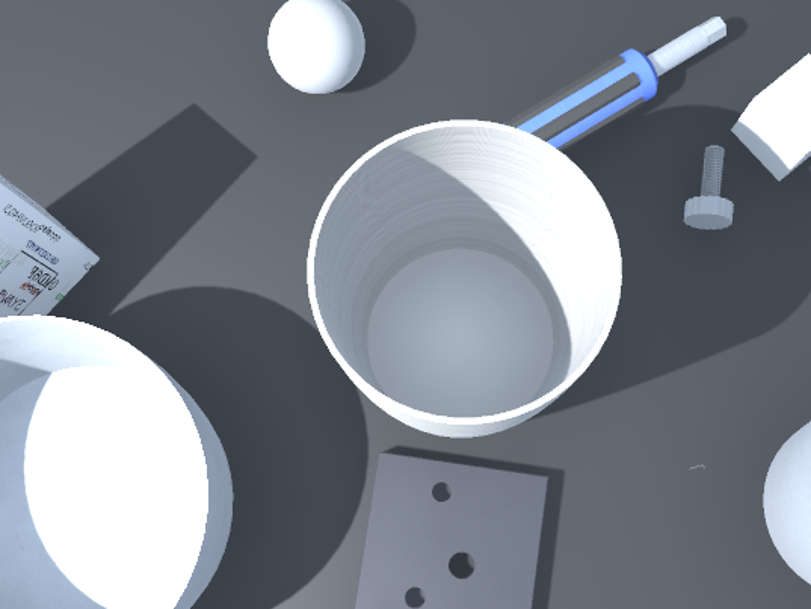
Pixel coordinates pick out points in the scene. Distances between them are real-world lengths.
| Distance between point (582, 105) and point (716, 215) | 7.0 cm |
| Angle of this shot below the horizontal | 76° |
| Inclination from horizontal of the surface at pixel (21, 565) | 0° |
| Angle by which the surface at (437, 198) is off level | 86° |
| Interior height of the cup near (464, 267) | 10.7 cm |
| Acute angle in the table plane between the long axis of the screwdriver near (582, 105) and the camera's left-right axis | 32° |
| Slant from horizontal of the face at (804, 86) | 0° |
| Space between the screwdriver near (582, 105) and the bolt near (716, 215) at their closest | 3.1 cm |
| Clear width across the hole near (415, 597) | 0.8 cm |
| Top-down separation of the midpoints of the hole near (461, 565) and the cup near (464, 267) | 9.0 cm |
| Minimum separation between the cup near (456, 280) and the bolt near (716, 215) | 6.3 cm |
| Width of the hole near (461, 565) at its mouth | 1.0 cm |
